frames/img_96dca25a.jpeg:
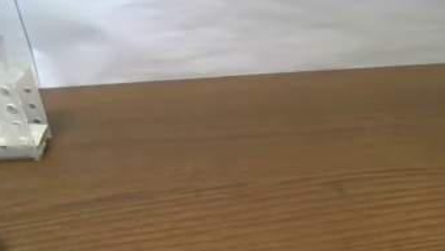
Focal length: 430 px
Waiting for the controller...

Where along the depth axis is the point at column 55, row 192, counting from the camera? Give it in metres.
0.413
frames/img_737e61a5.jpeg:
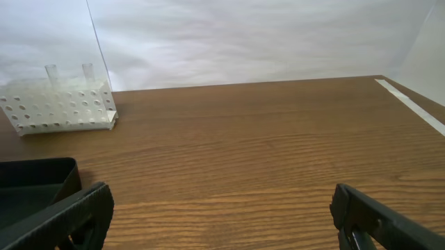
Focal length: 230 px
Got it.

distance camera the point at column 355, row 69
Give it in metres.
0.651
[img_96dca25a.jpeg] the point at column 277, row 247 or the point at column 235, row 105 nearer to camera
point at column 277, row 247
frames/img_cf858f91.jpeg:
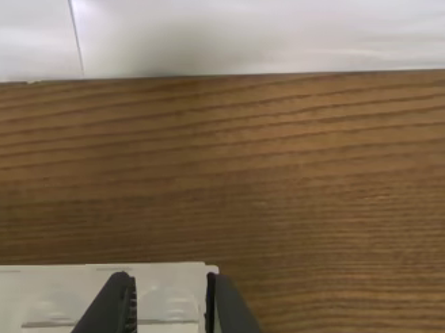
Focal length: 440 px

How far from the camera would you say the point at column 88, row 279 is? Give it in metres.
0.117
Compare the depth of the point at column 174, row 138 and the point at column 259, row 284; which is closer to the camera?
point at column 259, row 284
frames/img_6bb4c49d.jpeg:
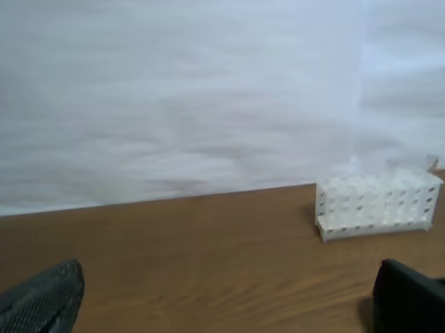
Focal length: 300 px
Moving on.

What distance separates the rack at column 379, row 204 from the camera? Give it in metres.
0.463
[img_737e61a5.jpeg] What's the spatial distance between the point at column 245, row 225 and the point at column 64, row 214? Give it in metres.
0.233
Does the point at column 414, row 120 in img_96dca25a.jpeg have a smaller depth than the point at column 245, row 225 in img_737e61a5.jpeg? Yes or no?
No
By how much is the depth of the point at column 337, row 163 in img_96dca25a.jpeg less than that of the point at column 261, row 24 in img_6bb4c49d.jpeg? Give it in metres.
0.091
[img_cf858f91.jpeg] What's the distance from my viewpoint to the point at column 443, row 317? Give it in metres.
0.224
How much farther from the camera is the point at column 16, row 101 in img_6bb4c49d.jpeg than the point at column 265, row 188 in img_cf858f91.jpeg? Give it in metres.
0.328
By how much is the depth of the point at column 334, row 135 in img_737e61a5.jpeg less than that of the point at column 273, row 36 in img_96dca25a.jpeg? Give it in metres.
0.193
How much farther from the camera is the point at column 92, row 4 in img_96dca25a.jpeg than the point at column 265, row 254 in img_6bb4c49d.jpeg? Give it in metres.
0.106
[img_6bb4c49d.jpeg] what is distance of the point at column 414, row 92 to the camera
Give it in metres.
0.576
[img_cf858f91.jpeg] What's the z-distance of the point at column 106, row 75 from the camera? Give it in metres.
0.263
